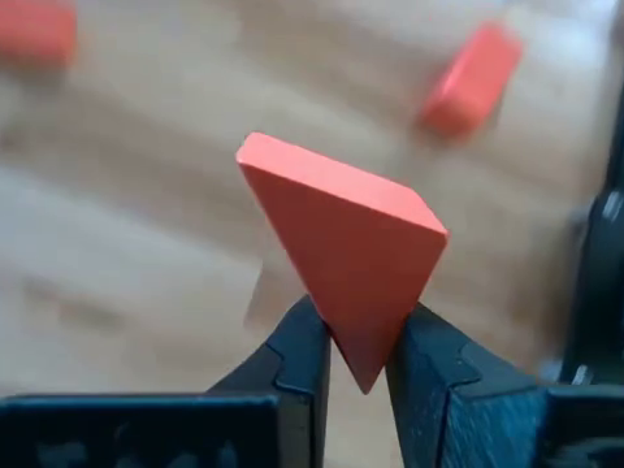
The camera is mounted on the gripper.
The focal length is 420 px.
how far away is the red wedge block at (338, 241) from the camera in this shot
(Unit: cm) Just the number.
7.9

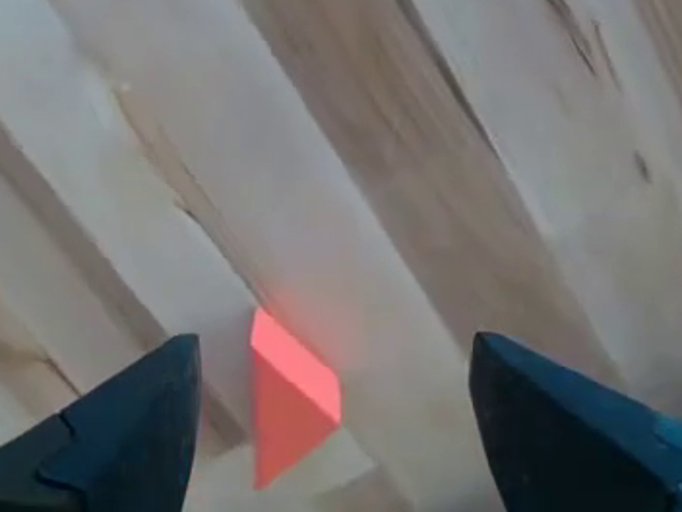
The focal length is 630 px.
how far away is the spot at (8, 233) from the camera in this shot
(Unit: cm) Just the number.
21.3

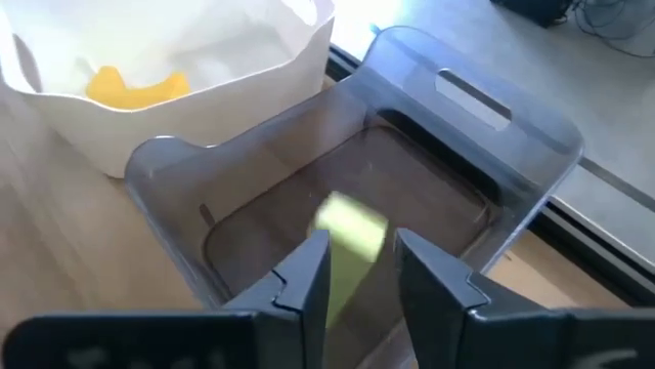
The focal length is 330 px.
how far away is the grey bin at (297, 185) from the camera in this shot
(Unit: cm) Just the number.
23.8

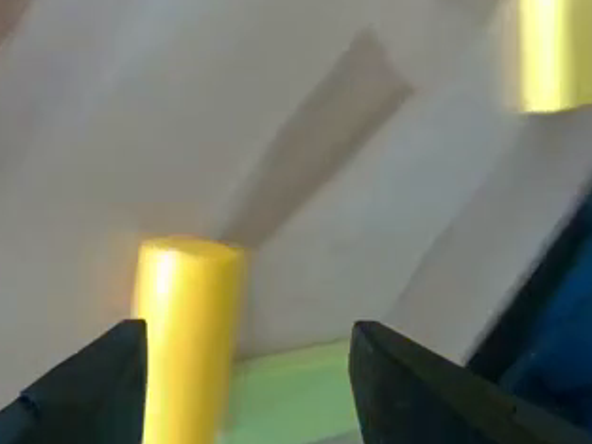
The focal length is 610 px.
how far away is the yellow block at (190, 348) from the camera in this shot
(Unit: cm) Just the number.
16.9

